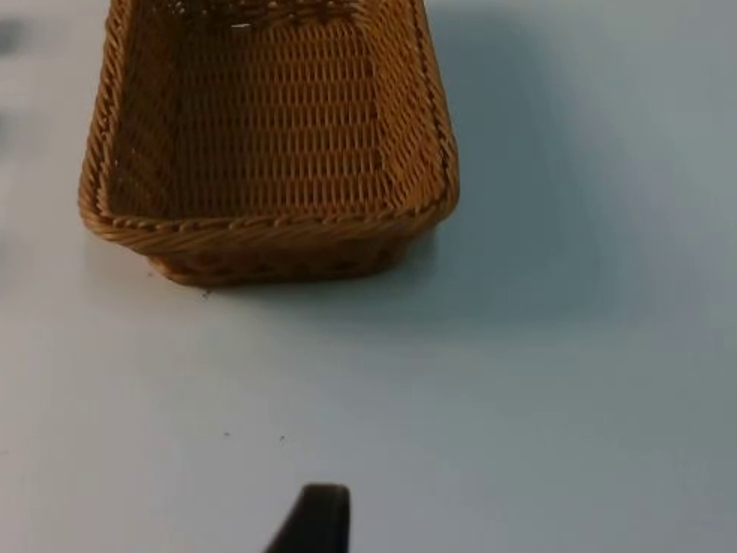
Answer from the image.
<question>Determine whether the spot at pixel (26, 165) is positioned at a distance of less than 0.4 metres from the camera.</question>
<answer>Nope</answer>
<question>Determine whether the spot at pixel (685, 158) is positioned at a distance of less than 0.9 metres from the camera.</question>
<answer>Yep</answer>
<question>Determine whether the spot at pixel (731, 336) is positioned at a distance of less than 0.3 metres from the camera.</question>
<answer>Nope</answer>
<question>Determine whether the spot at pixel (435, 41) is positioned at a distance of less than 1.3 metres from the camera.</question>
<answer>Yep</answer>
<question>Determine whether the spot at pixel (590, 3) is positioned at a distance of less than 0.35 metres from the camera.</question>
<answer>Nope</answer>
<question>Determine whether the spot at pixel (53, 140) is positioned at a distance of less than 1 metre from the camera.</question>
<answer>Yep</answer>
